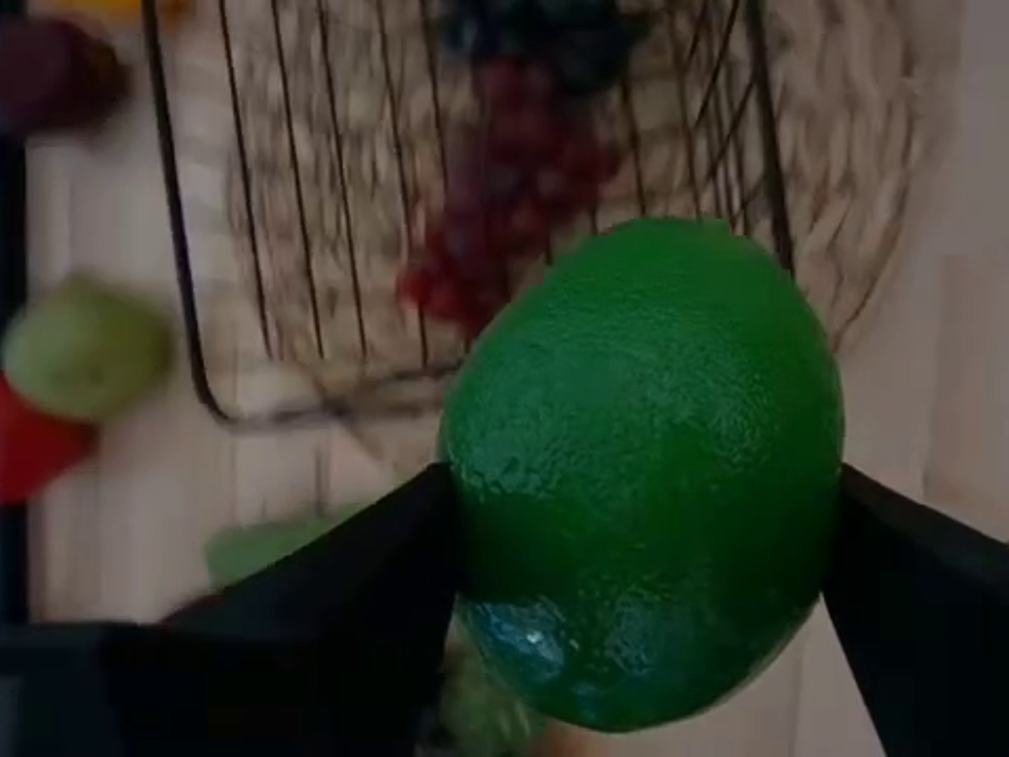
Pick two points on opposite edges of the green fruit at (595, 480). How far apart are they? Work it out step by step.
Physical size ~ 5.2 cm
Edge pixels: (461, 497), (839, 450)
Apparent size = sqrt((839 - 461)**2 + (497 - 450)**2) = 381 px
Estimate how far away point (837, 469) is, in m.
0.096
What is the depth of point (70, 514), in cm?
46.5
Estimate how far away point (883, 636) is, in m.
0.084
